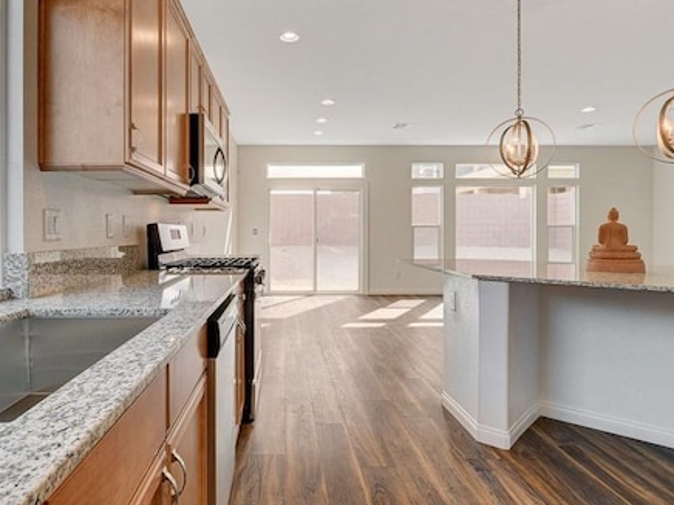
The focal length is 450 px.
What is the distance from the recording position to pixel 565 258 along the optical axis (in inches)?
338

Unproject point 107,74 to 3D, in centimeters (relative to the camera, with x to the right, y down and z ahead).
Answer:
(-86, -67, 158)

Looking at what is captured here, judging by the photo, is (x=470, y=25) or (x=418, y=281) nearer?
(x=470, y=25)

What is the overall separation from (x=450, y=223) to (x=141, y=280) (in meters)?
6.76

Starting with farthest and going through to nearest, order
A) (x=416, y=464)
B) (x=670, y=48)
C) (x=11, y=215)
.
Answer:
(x=670, y=48), (x=416, y=464), (x=11, y=215)

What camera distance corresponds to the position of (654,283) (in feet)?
7.00

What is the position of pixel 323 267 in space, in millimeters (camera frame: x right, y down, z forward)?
(-259, 258, 7903)

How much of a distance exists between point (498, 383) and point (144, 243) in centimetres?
229

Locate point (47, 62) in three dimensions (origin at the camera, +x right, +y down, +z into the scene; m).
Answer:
(-1.09, -0.72, 1.56)

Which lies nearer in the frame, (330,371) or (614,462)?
(614,462)

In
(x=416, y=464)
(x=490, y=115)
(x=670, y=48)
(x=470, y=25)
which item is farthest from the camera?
(x=490, y=115)

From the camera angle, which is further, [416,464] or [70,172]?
[416,464]

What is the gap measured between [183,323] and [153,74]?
1341 mm

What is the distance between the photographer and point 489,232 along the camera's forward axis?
8.34 metres

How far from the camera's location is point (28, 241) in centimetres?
155

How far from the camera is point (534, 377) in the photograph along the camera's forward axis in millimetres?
2879

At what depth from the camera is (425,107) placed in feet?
18.3

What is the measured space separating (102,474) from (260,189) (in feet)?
23.9

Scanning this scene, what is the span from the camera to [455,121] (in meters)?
6.35

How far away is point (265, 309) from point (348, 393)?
332 centimetres

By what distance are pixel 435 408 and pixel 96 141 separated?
2.50 metres

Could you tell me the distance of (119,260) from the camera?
7.99 ft

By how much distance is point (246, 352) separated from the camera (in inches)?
102
